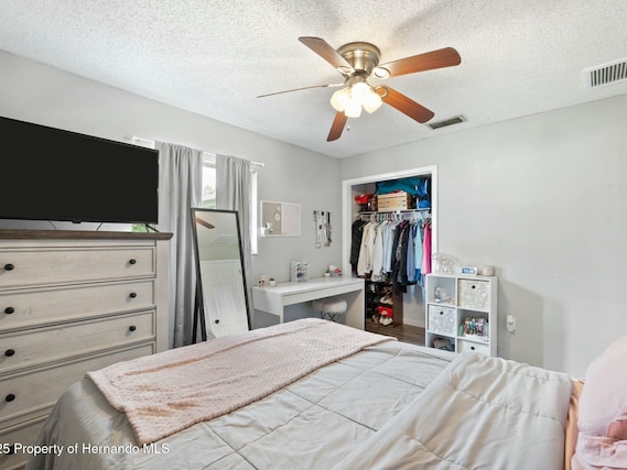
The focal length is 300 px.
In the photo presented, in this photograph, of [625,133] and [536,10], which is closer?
[536,10]

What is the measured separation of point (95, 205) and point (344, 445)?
2.02m

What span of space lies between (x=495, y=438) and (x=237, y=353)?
3.69ft

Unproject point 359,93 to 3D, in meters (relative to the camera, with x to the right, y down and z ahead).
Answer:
(0.27, -0.82, 1.75)

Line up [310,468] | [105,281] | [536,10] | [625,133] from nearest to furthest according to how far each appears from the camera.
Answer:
[310,468], [536,10], [105,281], [625,133]

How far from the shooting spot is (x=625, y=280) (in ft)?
7.73

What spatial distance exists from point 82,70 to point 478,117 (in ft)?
10.8

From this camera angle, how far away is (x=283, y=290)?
122 inches

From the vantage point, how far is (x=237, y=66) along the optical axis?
2.06 metres

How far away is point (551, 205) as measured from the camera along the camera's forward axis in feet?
8.85

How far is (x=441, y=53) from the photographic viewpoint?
1.47 meters

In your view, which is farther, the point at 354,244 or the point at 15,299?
the point at 354,244

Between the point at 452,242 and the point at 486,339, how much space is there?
103 cm

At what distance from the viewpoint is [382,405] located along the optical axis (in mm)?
1055

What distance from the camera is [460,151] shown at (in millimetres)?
3231

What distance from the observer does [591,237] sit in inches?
98.7

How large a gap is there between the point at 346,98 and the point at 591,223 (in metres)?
2.38

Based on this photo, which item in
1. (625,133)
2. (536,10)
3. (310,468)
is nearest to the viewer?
(310,468)

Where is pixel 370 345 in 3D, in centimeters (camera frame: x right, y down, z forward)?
(32, 60, 165)

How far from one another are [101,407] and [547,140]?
3.62m

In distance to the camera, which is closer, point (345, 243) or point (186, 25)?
point (186, 25)

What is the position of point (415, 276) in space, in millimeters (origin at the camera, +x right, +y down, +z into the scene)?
(1318, 536, 3851)

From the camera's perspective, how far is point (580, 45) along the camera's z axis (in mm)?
1758
